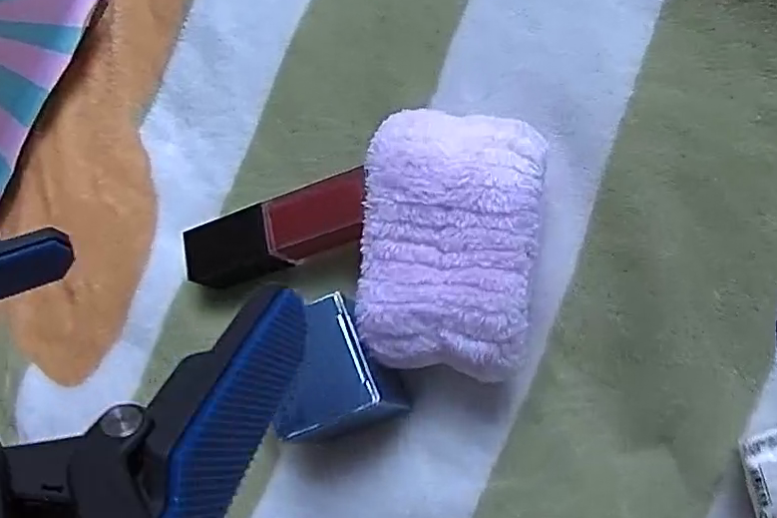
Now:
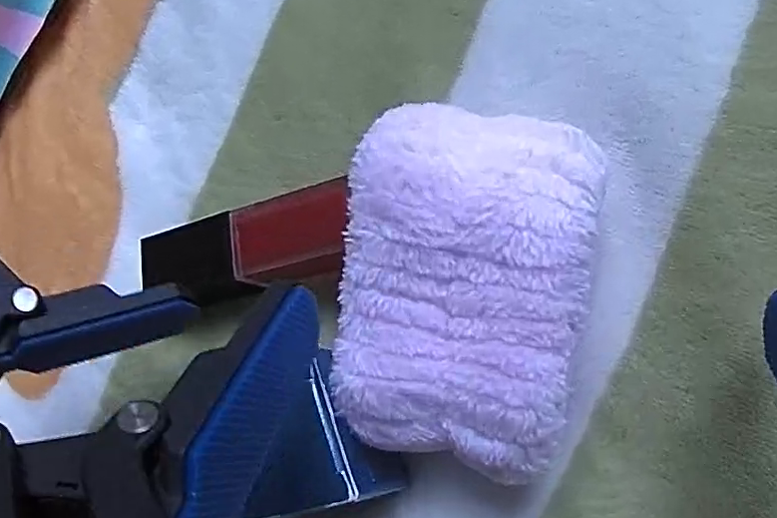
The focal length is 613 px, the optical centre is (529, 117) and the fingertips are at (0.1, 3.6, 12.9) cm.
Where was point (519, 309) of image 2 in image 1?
[490, 242]
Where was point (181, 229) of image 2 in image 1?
[217, 221]
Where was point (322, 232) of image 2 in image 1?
[343, 209]
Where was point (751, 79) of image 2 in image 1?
[649, 82]
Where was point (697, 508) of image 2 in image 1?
[636, 407]
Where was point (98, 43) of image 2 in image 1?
[123, 77]
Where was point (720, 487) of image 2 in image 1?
[652, 388]
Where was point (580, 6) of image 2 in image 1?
[523, 37]
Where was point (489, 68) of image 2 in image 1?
[457, 87]
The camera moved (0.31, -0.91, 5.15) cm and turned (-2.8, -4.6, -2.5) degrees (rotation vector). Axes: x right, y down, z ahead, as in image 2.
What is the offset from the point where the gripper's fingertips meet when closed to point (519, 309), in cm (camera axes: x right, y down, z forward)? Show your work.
Match in image 1: (490, 242)
Lens distortion: small
Without the rotation = (490, 242) rotated by (2.8, 4.6, 2.5) degrees = (535, 210)
Disparity in y = 210 - 309 = -99 px
Pixels from centre = 210 - 117 = 93 px
Depth = (focal length * move down - pixels from centre * move ahead) / disparity = (613 * (-0.91) - 93 * 5.15) / (-99) = (-557.83 - 478.95) / (-99) = -1036.78 / (-99) = 10.5 cm
Right of the camera = (x - centre x) * depth / focal length = (519 - 529) * 10.5 / 613 = -0.2 cm
Down from the camera = (y - centre y) * depth / focal length = (309 - 117) * 10.5 / 613 = 3.3 cm
From the fingertips = (right, down, depth) - fingertips = (-0.2, 3.3, 10.5) - (0.1, 3.6, 12.9) = (-0.3, -0.3, -2.4) cm
Is that point where the fingertips would close? yes
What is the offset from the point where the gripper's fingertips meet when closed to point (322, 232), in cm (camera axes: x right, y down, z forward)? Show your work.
Match in image 1: (343, 209)
Lens distortion: small
Without the rotation = (343, 209) rotated by (2.8, 4.6, 2.5) degrees = (393, 170)
Disparity in x = 393 - 322 = 71 px
Pixels from centre = 393 - 529 = -136 px
Depth = (focal length * move right - pixels from centre * move ahead) / disparity = (613 * 0.31 - (-136) * 5.15) / 71 = (190.03 - (-700.4)) / 71 = 890.43 / 71 = 12.5 cm
Right of the camera ~ -4.4 cm
Down from the camera ~ 2.5 cm
From the fingertips = (right, down, depth) - fingertips = (-4.4, 2.5, 12.5) - (0.1, 3.6, 12.9) = (-4.5, -1.1, -0.4) cm
Is that point where the fingertips would close? maybe
